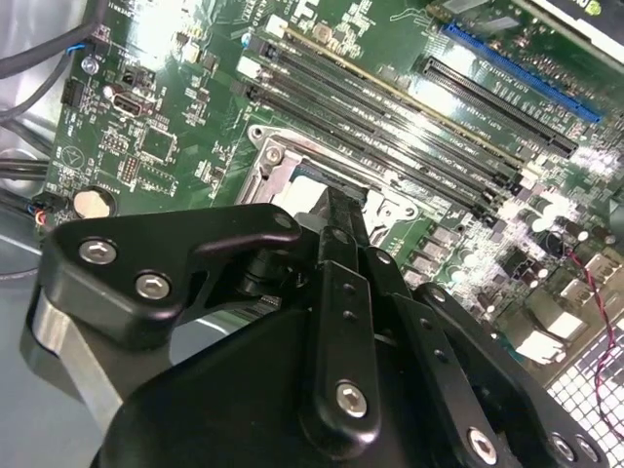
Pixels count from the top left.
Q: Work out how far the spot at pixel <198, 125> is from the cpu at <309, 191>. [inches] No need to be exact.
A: 3
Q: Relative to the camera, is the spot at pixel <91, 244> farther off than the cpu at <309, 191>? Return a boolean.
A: False
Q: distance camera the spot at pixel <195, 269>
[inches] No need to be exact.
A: 3
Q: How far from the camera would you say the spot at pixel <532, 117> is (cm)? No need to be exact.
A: 19
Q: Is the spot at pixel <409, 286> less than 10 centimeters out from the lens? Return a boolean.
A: False
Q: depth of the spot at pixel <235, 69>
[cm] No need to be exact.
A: 19
